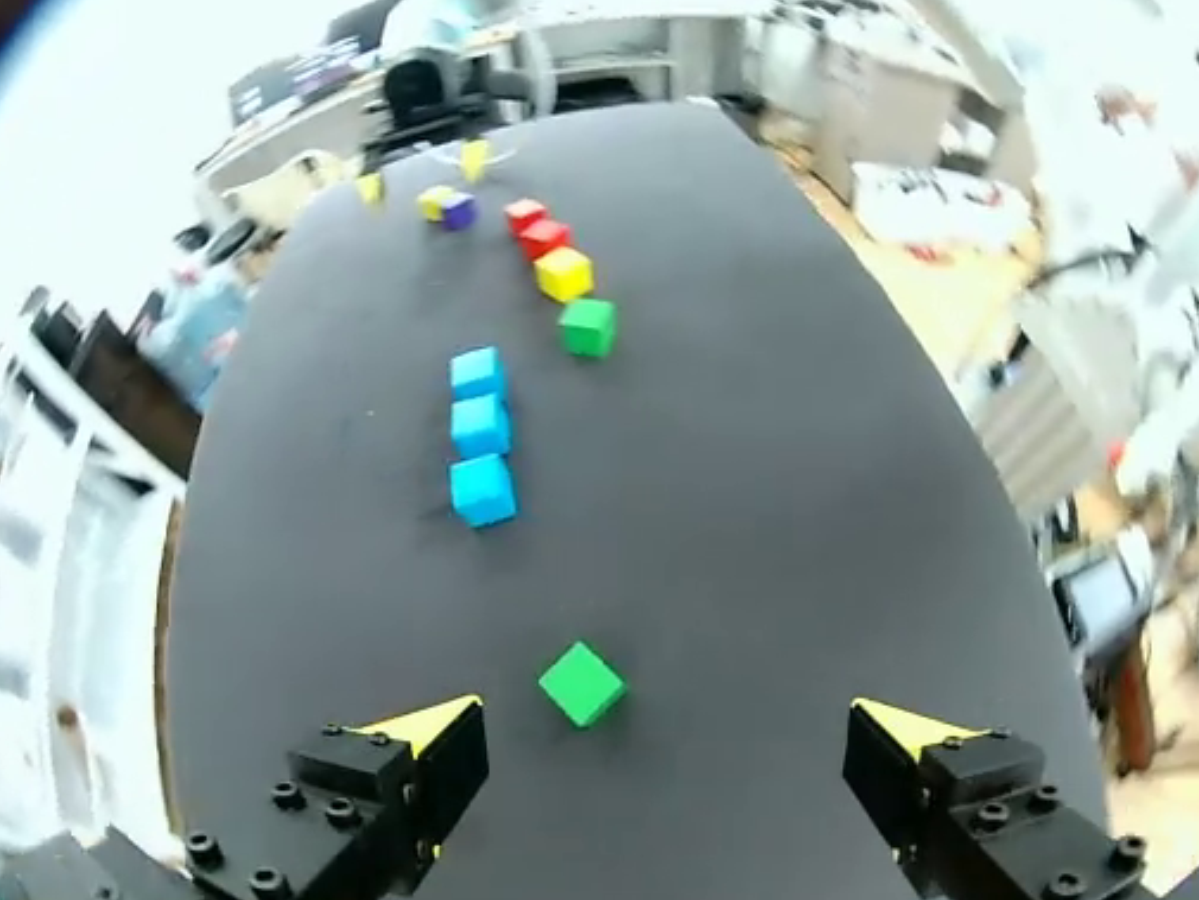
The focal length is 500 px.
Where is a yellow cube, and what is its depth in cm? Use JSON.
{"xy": [563, 274], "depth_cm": 35.5}
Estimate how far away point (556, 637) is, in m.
0.27
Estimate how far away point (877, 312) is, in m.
0.37
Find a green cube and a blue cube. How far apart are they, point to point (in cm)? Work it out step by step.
Green cube: pixel (580, 680), depth ≈ 23.2 cm
Blue cube: pixel (480, 483), depth ≈ 27.7 cm
Difference across the image ≈ 11.9 cm
Depth difference = 27.7 - 23.2 = 4.5 cm
Total distance = √(difference across the image² + depth difference²) = √(11.9² + 4.5²) = 12.7 cm
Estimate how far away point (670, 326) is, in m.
0.36
